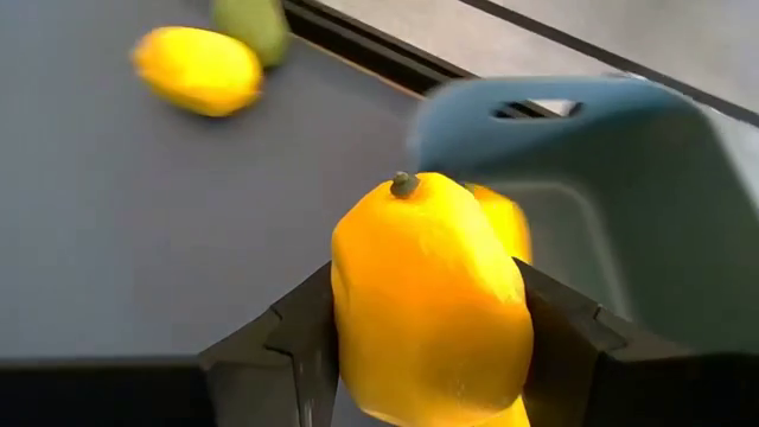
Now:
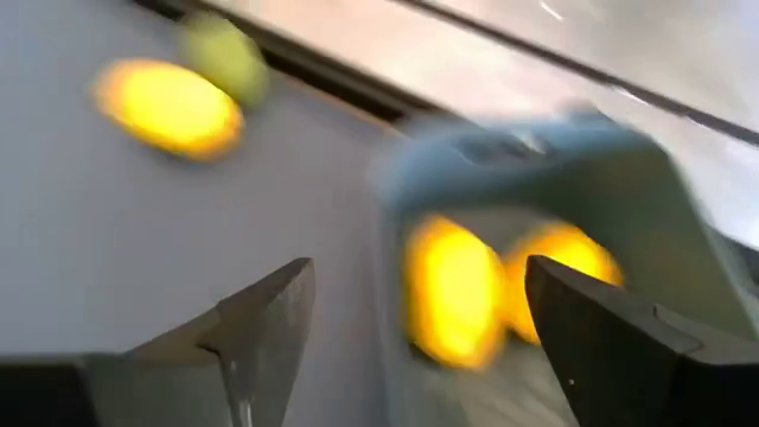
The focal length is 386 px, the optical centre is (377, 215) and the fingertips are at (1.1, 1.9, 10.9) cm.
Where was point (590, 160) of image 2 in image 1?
[618, 117]
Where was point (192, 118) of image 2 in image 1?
[222, 73]
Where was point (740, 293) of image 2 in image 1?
out of view
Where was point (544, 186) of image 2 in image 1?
[573, 150]
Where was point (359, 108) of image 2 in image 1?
[381, 75]
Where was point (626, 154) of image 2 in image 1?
[657, 109]
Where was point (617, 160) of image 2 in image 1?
[646, 116]
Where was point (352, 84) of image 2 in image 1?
[375, 48]
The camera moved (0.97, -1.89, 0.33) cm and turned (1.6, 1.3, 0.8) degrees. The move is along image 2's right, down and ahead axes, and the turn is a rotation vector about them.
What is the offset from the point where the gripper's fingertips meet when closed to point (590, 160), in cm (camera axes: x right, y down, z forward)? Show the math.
Match in image 1: (618, 117)
Lens distortion: small
With the camera's turn undone = (618, 117) rotated by (-1.6, -1.3, -0.8) degrees = (603, 126)
Parallax in y = 126 - 160 = -34 px
Pixels from centre = 126 - 215 = -89 px
Depth = (focal length * move down - pixels from centre * move ahead) / parallax = (386 * (-1.89) - (-89) * 0.33) / (-34) = (-729.54 - (-29.37)) / (-34) = -700.17 / (-34) = 20.6 cm
Right of the camera = (x - centre x) * depth / focal length = (590 - 377) * 20.6 / 386 = 11.4 cm
Down from the camera = (y - centre y) * depth / focal length = (160 - 215) * 20.6 / 386 = -2.9 cm
Offset = (right, down, depth) - fingertips = (11.4, -2.9, 20.6) - (1.1, 1.9, 10.9) = (10.3, -4.8, 9.7) cm
Would closing now pinch that exact spot? no
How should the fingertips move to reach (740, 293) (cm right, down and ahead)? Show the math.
Match in image 1: out of view, so can't triangulate
Estimated depth: about 15.8 cm
Right of the camera = (x - centre x) * depth / focal length = (740 - 377) * 15.8 / 386 = 14.9 cm
Down from the camera = (y - centre y) * depth / focal length = (293 - 215) * 15.8 / 386 = 3.2 cm
Offset = (right, down, depth) - fingertips = (14.9, 3.2, 15.8) - (1.1, 1.9, 10.9) = (13.8, 1.3, 4.9) cm
Would closing now pinch that exact spot? no
